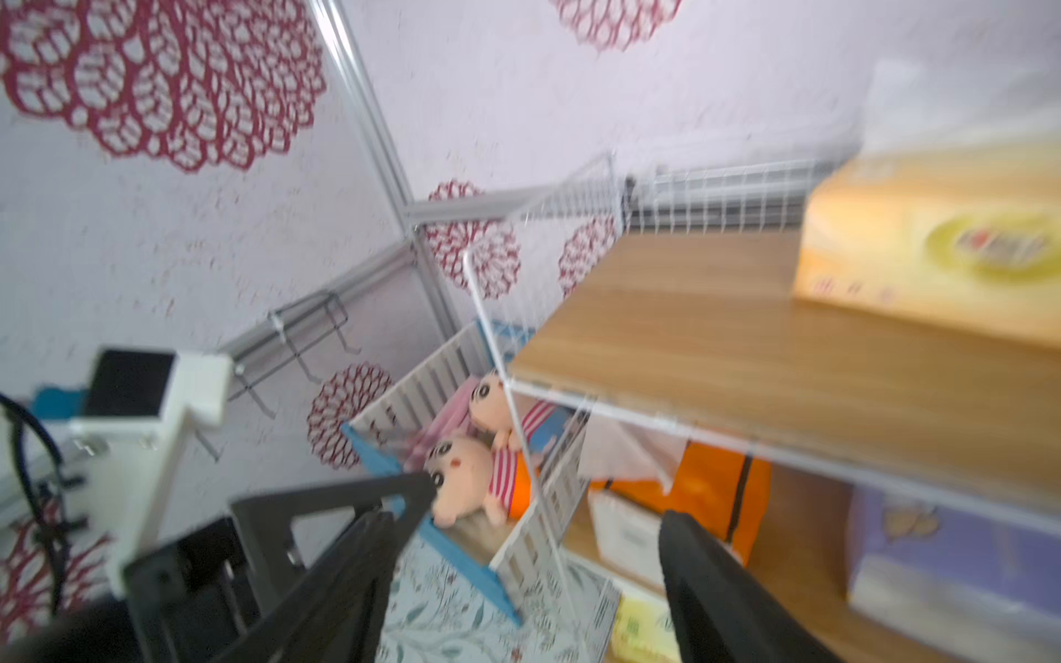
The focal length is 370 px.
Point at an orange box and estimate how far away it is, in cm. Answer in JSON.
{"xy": [934, 231], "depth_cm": 15.2}
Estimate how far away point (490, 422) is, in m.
0.602
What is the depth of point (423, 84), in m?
0.540
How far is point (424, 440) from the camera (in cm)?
65.0
